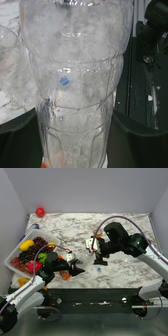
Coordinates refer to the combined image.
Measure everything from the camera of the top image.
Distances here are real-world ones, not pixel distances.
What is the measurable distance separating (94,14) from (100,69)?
0.94 inches

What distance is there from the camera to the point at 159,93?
0.37 meters

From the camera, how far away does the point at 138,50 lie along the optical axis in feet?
1.44

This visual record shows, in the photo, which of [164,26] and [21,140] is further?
[164,26]

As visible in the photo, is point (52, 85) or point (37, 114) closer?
point (52, 85)

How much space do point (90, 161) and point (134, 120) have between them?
0.04 metres

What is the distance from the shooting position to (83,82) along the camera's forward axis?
0.07 metres

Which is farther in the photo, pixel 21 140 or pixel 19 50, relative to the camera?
pixel 19 50

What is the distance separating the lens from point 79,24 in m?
0.06

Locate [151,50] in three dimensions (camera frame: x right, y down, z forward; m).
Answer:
(0.218, -0.107, 0.443)

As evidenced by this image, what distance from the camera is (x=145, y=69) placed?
0.41 m

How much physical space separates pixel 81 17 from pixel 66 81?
2.8 cm

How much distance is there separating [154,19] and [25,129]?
16.63 inches

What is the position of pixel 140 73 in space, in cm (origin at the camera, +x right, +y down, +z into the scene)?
(16.4, -3.0, 39.8)

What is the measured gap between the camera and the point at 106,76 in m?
0.07

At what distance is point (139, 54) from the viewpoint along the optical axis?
0.43 m

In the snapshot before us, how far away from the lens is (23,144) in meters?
0.08
